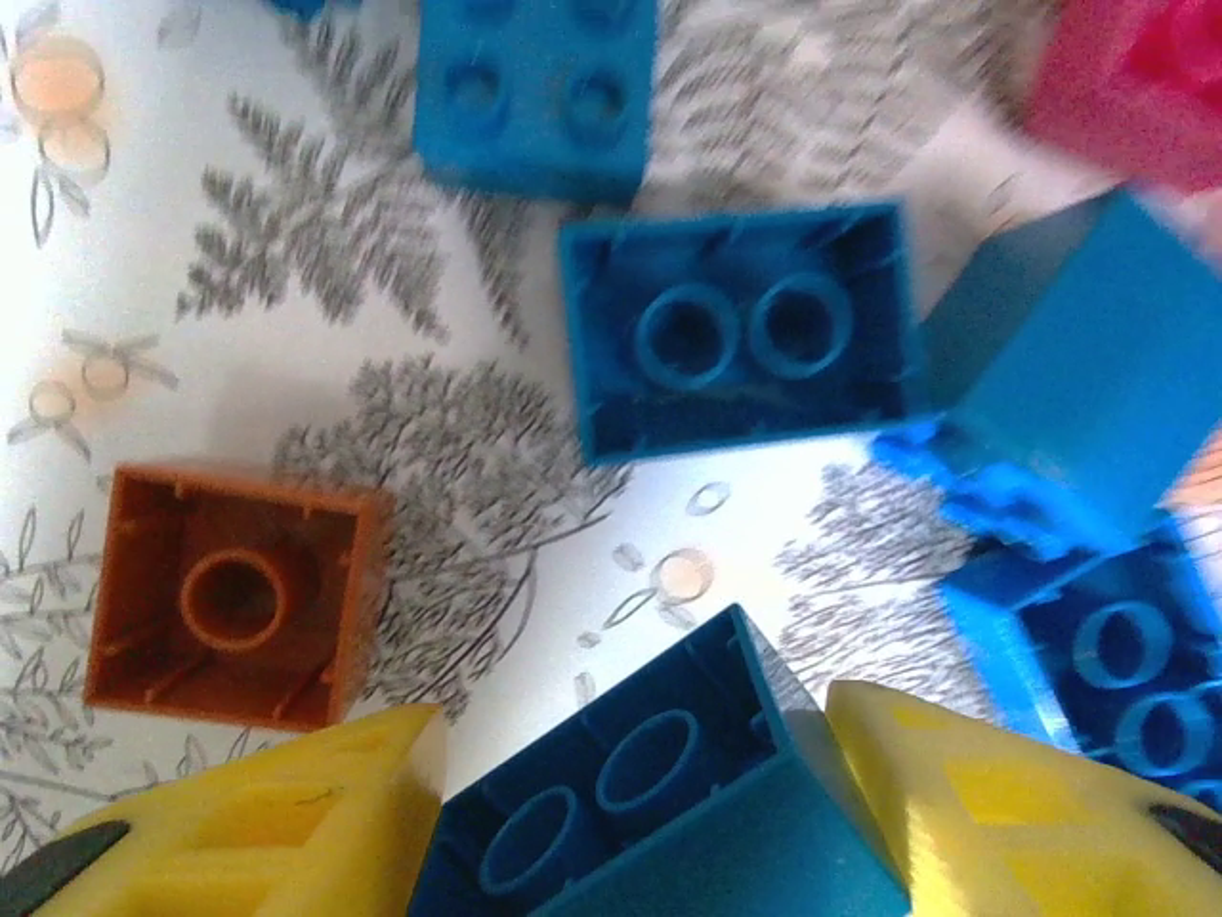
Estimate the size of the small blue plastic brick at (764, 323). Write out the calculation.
Physical size ≈ 4.6 cm
Edges: (572, 345), (909, 307)
Apparent size = √((909 − 572)² + (345 − 307)²) = 339 px
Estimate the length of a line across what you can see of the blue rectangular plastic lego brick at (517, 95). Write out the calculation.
Physical size ≈ 3.1 cm
Edges: (416, 90), (649, 103)
Apparent size = √((649 − 416)² + (103 − 90)²) = 233 px
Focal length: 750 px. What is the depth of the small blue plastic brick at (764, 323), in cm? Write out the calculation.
Distance = focal length × physical size ÷ apparent size = 750 × 4.6 ÷ 339 = 10.2 cm
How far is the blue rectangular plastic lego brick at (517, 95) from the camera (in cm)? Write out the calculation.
Distance = focal length × physical size ÷ apparent size = 750 × 3.1 ÷ 233 = 10.0 cm
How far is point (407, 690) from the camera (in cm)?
12.1
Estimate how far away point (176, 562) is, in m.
0.111
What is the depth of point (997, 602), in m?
0.110
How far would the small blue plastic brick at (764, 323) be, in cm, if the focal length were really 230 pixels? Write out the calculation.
Distance = focal length × physical size ÷ apparent size = 230 × 4.6 ÷ 339 = 3.1 cm
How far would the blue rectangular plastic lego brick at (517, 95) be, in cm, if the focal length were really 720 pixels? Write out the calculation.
Distance = focal length × physical size ÷ apparent size = 720 × 3.1 ÷ 233 = 9.6 cm
